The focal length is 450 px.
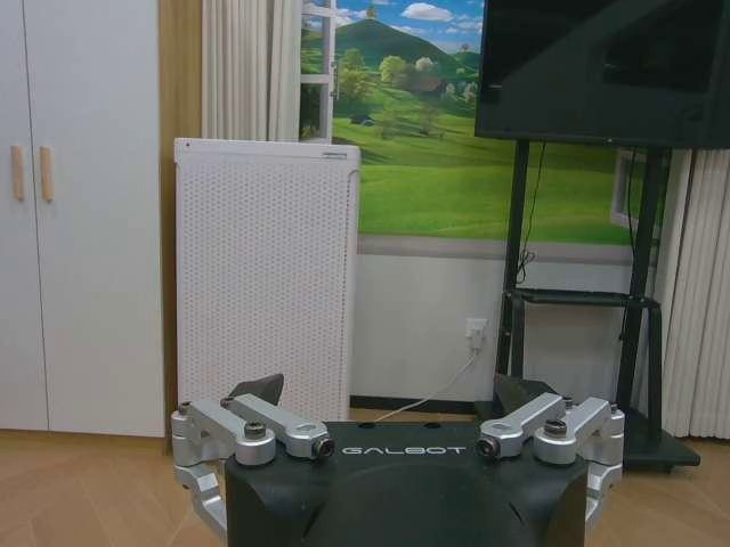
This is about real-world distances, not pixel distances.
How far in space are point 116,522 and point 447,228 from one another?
1.506m

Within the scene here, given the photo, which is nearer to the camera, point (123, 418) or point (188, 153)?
point (188, 153)

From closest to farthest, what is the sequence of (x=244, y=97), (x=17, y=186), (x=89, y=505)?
(x=89, y=505)
(x=17, y=186)
(x=244, y=97)

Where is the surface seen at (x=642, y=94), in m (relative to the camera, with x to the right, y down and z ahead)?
(0.965, -0.657, 1.558)

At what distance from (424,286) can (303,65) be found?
1035mm

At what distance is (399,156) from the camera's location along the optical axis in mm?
1849

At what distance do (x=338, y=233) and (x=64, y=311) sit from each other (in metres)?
0.939

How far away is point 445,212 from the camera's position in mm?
1878

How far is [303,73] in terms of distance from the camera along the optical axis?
1810 millimetres

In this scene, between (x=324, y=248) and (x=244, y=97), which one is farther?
(x=244, y=97)

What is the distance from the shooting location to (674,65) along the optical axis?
1544 millimetres

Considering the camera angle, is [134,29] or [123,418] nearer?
[134,29]

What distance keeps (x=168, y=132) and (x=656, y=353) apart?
1888mm

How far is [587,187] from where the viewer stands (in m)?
1.843

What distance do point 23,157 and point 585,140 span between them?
6.099 feet

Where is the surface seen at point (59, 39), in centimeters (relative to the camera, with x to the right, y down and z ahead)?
(-91.9, -72.5, 133.1)

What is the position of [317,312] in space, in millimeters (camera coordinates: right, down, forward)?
(-155, 100, 1413)

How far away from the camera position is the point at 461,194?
73.40 inches

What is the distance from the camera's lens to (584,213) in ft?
6.102

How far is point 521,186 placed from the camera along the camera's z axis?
171.5cm

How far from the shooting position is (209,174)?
4.448ft

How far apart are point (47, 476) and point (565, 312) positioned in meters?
1.983

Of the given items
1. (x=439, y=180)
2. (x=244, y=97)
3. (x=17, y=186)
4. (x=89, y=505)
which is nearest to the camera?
(x=89, y=505)
